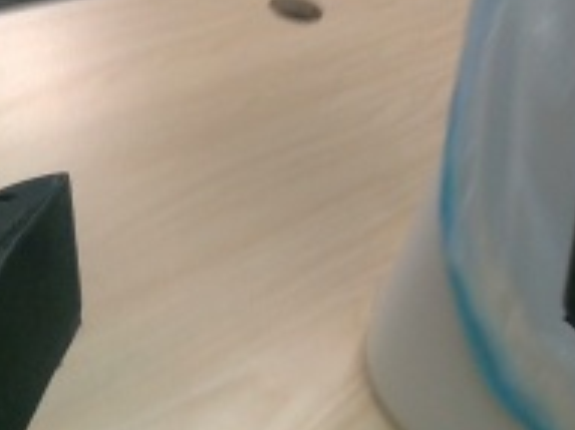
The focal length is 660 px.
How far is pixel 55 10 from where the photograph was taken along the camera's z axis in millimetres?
494

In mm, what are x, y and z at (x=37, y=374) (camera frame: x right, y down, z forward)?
(-32, 20, 83)

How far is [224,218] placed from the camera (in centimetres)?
37.7

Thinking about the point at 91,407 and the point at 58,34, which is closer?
the point at 91,407

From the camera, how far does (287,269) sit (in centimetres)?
36.1

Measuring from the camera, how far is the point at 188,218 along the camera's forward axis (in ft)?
1.216

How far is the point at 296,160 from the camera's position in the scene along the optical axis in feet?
1.400

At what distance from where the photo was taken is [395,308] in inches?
11.48

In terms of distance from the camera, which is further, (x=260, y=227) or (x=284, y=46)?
(x=284, y=46)

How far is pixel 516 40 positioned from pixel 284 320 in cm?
20.2

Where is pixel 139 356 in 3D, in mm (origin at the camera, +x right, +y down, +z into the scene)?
(-68, 65, 303)

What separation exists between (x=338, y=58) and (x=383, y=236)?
19.6 centimetres

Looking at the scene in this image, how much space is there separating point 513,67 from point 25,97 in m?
0.336

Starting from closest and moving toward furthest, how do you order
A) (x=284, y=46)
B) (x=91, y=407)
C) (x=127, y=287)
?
(x=91, y=407)
(x=127, y=287)
(x=284, y=46)

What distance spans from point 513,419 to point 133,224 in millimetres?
212

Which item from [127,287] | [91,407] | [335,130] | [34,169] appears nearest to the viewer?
[91,407]

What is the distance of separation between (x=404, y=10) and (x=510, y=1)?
0.474 metres

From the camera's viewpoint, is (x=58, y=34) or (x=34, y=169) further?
(x=58, y=34)

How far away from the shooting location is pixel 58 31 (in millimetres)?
476

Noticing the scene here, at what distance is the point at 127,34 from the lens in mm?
490

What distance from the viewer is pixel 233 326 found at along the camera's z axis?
32.7cm

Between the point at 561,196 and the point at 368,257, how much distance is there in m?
0.208

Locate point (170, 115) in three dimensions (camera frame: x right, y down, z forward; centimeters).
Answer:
(-7.9, -6.7, 43.3)
